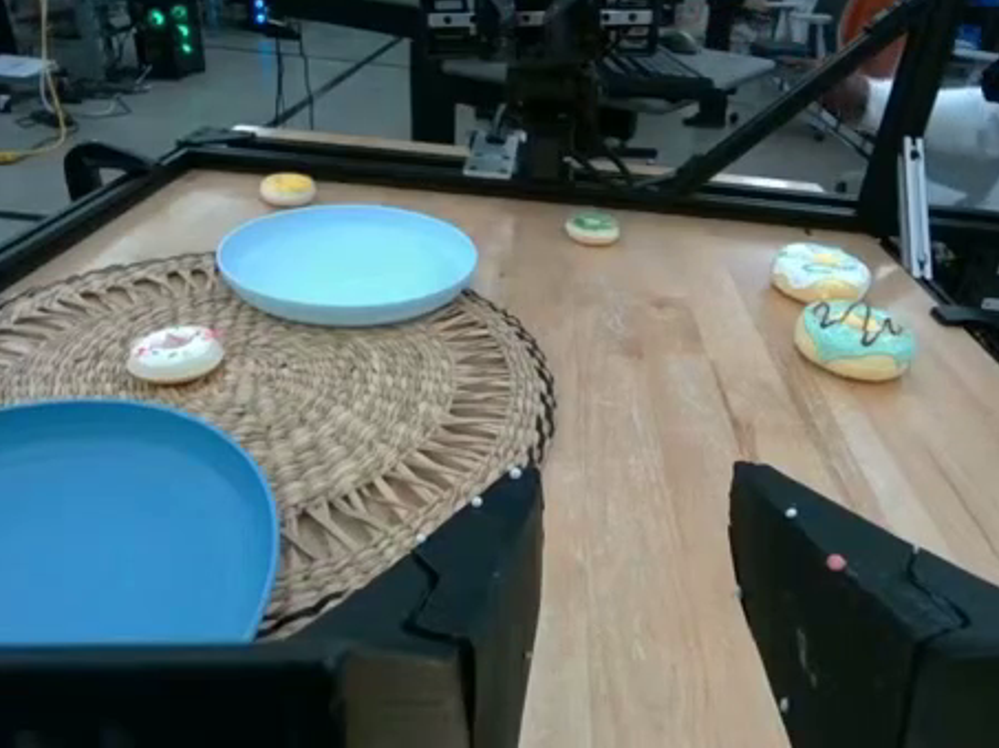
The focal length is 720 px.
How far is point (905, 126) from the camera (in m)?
0.709
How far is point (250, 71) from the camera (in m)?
4.303
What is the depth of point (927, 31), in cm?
66.6
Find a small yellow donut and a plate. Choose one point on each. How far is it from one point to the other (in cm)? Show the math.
Small yellow donut: at (285, 188), depth ~ 67.8 cm
Plate: at (329, 263), depth ~ 54.4 cm
Gap across the image ~ 12.5 cm
Depth gap = 67.8 - 54.4 = 13.4 cm
Straight-line distance = sqrt(gap across the image**2 + depth gap**2) = sqrt(12.5**2 + 13.4**2) = 18.3 cm
